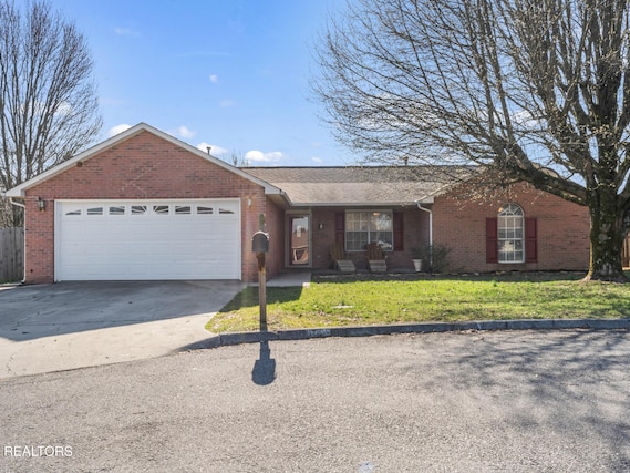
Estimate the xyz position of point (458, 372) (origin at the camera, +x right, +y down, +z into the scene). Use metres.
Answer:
(1.52, 1.43, 4.31)

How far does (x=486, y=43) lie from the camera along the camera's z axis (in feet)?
29.6

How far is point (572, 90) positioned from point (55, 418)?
10.7 meters

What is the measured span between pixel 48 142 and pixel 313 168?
12593mm

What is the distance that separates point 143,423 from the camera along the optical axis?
3.39 metres

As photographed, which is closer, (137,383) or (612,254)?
(137,383)

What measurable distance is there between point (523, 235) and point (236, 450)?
14.7 metres

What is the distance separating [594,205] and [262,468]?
36.1 ft

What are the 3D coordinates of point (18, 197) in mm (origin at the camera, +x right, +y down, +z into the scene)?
(-8583, -1122, 12228)

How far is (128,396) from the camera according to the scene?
4.00m

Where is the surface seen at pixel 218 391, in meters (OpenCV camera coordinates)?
(-0.93, 1.50, 4.03)

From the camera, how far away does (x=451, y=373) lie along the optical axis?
4.28 m

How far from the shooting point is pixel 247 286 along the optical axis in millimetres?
10993

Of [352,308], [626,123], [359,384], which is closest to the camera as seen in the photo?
[359,384]

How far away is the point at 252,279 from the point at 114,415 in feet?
26.8

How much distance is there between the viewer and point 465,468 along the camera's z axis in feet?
8.50

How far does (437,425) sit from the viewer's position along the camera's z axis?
3.17m

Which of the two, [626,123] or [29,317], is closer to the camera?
[29,317]

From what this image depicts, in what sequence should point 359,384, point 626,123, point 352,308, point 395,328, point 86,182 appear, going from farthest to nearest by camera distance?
point 86,182, point 626,123, point 352,308, point 395,328, point 359,384

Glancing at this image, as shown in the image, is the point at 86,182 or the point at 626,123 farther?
the point at 86,182

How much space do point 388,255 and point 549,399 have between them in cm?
1263

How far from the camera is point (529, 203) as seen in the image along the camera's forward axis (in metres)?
14.9

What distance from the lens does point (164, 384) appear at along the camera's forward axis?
428 centimetres
